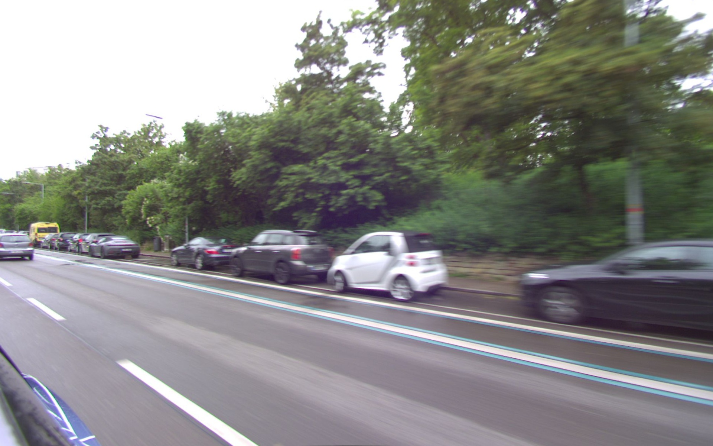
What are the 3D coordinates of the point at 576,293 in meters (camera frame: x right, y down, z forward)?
(3.75, 1.16, 6.16)

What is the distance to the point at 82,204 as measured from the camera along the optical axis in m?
42.1

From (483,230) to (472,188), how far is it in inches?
171

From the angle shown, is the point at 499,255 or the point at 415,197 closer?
the point at 499,255

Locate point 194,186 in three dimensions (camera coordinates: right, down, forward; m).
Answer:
(-8.64, -1.89, 20.42)

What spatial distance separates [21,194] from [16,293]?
7943 cm

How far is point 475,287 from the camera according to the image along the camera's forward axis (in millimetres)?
9703

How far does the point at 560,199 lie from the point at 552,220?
170 centimetres

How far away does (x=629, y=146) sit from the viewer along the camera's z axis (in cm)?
835

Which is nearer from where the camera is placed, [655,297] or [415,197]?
[655,297]

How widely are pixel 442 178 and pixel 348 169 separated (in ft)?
12.8

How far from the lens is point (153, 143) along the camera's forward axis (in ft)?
137

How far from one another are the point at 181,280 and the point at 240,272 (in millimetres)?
1792

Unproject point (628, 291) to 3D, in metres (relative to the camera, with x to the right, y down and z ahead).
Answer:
(4.31, 1.05, 5.74)

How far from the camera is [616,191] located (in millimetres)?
11666

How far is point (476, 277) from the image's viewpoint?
37.0ft

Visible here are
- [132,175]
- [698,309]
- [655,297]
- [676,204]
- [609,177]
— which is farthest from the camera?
[132,175]

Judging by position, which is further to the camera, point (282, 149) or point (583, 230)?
point (282, 149)

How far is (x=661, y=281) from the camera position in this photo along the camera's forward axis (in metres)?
5.36

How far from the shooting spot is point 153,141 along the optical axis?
42.4 metres

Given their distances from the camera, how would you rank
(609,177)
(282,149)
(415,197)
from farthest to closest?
(415,197)
(282,149)
(609,177)

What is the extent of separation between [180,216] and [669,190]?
25.7 meters

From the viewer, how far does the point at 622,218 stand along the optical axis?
976cm
